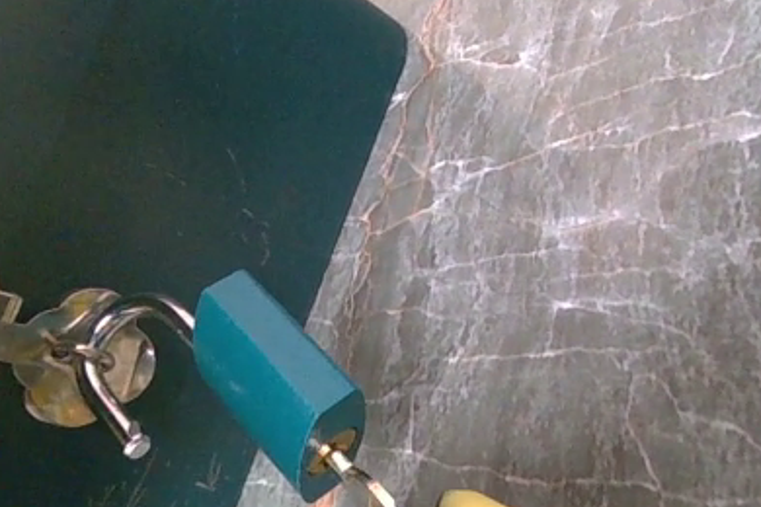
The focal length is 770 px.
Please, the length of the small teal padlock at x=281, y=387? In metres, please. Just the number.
0.028
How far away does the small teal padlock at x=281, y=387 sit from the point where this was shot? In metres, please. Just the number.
0.097
